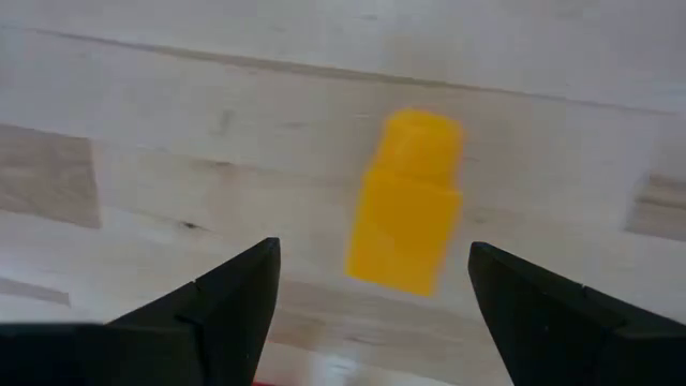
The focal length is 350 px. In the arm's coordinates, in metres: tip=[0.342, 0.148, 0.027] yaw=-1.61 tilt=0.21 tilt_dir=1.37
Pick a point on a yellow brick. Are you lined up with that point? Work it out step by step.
Yellow brick: at (407, 202)
Where the gripper would land: (379, 244)
Error right in the image: about 0.008 m
Error up in the image: about 0.015 m
Image right, in the arm's axes = (cos(yaw), sin(yaw)) = (cos(-1.61), sin(-1.61)) = (-0.039, -0.999)
Image up, in the arm's axes = (-sin(yaw), cos(yaw)) = (0.999, -0.039)
Move = error right * image right + error up * image up = 0.008 * (-0.039, -0.999) + 0.015 * (0.999, -0.039) = (0.015, -0.009) m
Goal = tip + move = (0.342, 0.148) + (0.015, -0.009) = (0.357, 0.139) m
Distance to move = sqrt(0.015^2 + (-0.009)^2) = 0.017 m
Lined up (within 0.02 m)? 0.017 < 0.02, so yes
